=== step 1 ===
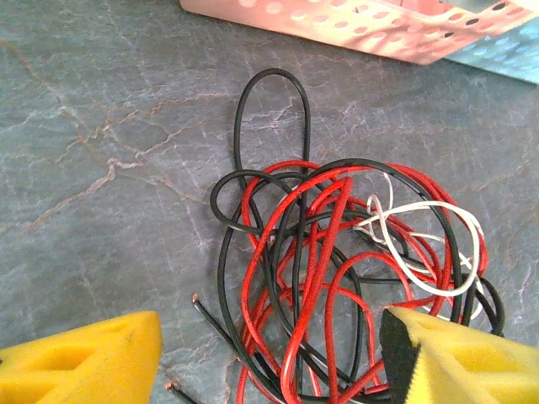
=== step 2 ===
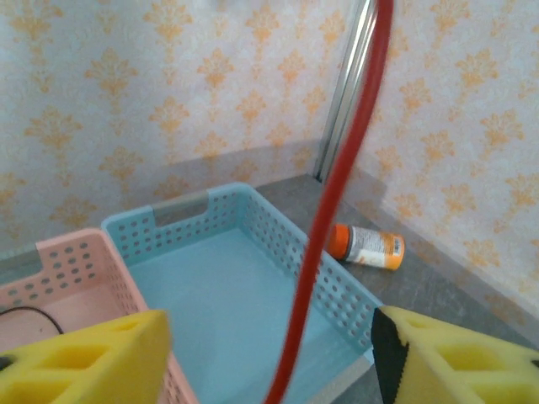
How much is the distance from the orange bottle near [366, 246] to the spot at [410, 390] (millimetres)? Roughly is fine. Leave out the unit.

433

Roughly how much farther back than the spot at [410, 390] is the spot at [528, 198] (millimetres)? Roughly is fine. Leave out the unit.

394

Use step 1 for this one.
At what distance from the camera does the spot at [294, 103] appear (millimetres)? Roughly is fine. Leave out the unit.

196

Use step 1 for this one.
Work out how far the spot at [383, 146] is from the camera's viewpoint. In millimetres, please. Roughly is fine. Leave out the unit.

227

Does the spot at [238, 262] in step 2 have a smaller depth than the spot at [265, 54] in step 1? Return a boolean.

false

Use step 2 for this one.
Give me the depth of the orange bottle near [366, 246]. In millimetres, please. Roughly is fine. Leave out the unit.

485

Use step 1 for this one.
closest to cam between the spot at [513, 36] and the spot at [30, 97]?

spot at [30, 97]

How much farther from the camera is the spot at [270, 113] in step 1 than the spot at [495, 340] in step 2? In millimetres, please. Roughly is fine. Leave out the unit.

117

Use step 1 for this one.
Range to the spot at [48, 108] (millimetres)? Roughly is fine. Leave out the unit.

135

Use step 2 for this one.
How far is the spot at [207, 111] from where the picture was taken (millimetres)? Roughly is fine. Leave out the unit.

501

